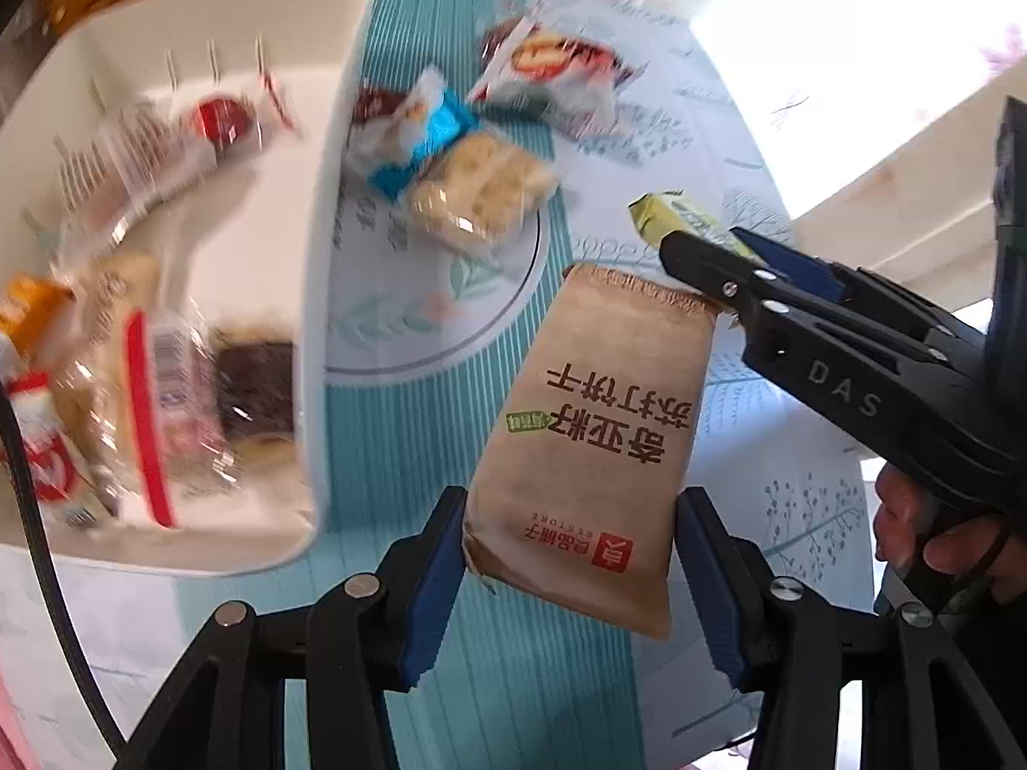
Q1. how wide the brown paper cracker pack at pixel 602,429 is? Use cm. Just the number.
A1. 5.4

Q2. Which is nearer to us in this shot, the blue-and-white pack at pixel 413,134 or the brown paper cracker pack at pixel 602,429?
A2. brown paper cracker pack

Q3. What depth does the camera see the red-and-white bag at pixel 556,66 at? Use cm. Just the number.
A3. 25.2

